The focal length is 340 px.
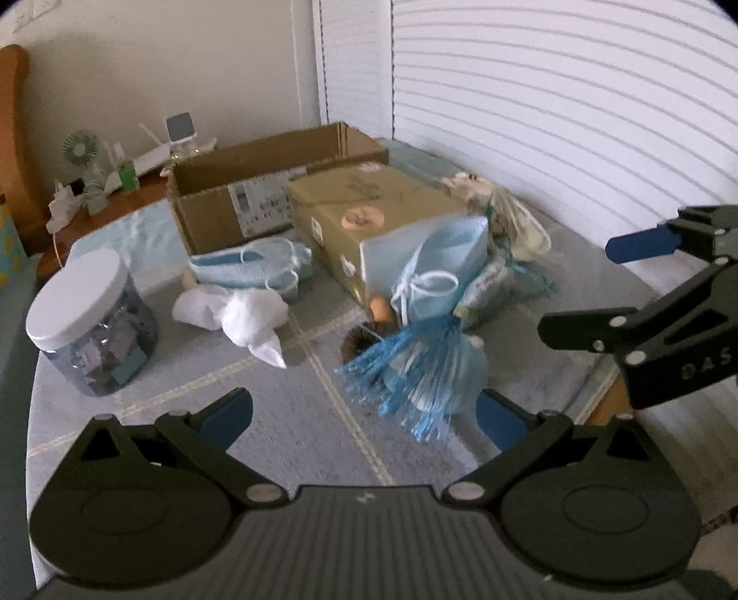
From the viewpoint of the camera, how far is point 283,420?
0.619 feet

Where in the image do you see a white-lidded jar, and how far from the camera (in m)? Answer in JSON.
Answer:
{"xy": [88, 319], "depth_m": 0.166}

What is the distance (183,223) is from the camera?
0.904 feet

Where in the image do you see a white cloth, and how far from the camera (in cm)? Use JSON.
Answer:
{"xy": [245, 319], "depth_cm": 20.7}

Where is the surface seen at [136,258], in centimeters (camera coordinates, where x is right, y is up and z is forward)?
(-26.0, 5.8, 32.5)

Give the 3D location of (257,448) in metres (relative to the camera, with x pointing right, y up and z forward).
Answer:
(-0.061, -0.078, 0.176)

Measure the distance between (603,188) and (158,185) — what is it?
32.47 inches

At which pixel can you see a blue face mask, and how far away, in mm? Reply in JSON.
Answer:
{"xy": [443, 277], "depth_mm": 202}

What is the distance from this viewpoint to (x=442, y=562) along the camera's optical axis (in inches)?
1.61

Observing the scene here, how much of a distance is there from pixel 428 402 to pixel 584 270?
0.225 meters

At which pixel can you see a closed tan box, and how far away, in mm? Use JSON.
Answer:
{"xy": [369, 217], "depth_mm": 227}

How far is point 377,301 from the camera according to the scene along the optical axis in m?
0.237

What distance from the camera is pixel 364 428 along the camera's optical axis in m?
0.184

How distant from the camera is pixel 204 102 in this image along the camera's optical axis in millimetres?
769

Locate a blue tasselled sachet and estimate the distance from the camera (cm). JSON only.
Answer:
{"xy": [429, 369], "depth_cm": 15.8}

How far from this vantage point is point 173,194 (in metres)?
0.282

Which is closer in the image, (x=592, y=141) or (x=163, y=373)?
(x=163, y=373)

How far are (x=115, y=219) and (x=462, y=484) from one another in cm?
75.4

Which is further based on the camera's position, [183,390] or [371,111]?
[371,111]

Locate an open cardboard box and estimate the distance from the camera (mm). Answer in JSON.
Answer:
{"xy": [268, 185], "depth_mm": 292}

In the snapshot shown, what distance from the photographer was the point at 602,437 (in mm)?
70

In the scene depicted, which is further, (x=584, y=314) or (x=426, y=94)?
(x=426, y=94)

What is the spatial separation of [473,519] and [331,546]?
0.98 inches
